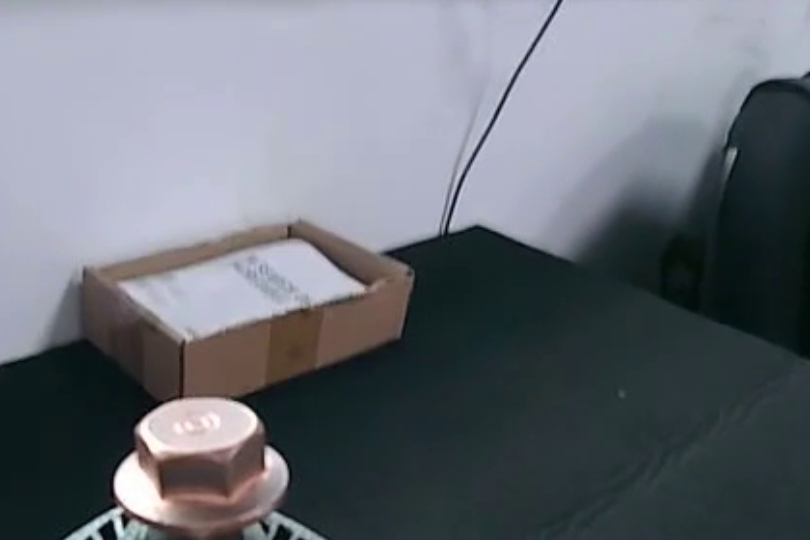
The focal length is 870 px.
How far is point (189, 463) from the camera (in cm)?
11.4
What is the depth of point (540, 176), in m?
0.836
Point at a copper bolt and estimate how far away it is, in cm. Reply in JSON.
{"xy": [203, 477], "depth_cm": 11.4}
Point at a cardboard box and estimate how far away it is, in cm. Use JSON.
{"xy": [255, 355], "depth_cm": 49.8}
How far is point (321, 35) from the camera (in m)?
0.579
